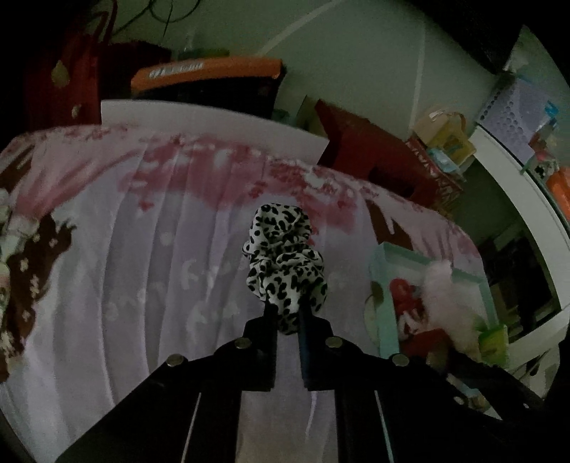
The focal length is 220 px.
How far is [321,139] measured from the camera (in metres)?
0.327

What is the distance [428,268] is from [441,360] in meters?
0.110

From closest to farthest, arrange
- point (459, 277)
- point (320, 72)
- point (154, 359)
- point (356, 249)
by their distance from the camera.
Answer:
point (154, 359), point (356, 249), point (459, 277), point (320, 72)

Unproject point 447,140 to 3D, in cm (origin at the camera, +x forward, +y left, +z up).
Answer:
(49.9, -53.1, 34.0)

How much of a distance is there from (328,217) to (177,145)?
0.732 feet

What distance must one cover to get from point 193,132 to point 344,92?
0.468 meters

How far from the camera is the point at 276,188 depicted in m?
0.263

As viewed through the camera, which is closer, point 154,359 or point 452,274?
point 154,359

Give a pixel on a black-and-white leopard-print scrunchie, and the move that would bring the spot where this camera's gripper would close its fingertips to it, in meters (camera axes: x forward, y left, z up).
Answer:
[285,256], offset (0.011, -0.001, 0.027)

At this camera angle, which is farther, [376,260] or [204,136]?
[204,136]

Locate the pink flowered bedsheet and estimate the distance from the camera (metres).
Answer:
[143,249], 0.158 metres

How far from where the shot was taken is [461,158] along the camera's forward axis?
21.40 inches

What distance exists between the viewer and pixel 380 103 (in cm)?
52.8

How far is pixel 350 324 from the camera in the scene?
0.190 metres

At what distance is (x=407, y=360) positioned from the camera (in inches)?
2.47

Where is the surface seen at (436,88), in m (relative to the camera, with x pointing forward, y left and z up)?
(0.439, -0.494, 0.508)

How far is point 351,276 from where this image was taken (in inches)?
8.87

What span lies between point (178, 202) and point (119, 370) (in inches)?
6.42

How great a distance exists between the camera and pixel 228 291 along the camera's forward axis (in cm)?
16.9
